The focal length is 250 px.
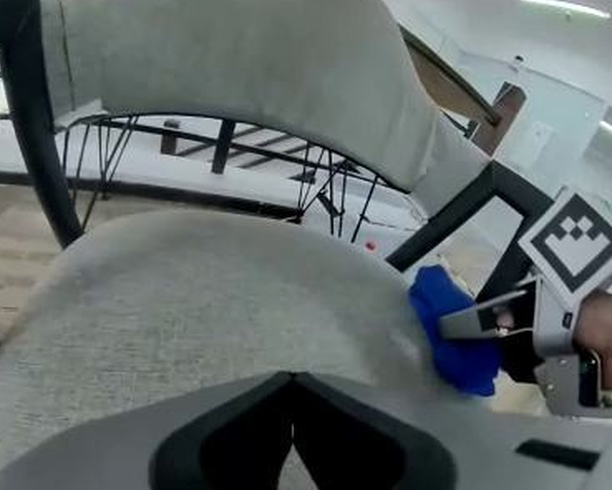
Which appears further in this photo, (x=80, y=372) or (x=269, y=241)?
(x=269, y=241)

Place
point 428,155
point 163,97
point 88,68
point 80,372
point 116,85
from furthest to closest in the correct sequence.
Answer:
point 428,155 → point 163,97 → point 116,85 → point 88,68 → point 80,372

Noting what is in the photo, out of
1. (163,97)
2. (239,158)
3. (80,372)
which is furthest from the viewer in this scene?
(239,158)

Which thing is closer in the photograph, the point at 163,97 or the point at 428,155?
the point at 163,97

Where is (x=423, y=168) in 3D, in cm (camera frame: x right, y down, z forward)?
(16.9, -10.9, 33.9)

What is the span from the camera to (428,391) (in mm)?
184

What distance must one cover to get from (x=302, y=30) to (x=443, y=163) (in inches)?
10.22

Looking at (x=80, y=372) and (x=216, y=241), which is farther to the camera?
(x=216, y=241)

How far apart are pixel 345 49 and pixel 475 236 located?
3160 mm

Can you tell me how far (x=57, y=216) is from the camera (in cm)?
17.2

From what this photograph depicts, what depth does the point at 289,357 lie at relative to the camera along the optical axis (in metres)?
0.164

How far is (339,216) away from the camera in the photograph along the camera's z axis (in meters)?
0.916

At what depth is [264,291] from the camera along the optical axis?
0.211m

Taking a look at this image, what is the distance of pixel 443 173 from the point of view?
0.321 m

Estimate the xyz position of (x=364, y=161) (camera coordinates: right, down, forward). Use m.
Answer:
(0.091, -0.128, 0.376)

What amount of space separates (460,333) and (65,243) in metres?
0.406

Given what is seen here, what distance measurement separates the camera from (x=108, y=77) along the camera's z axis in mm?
163

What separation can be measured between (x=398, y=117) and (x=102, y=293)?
0.404 metres

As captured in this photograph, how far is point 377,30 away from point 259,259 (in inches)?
14.12

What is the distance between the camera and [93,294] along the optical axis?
0.138 m

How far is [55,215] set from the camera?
0.558 feet

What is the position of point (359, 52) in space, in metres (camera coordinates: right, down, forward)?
(0.079, -0.270, 0.303)

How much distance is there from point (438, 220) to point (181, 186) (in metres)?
0.957
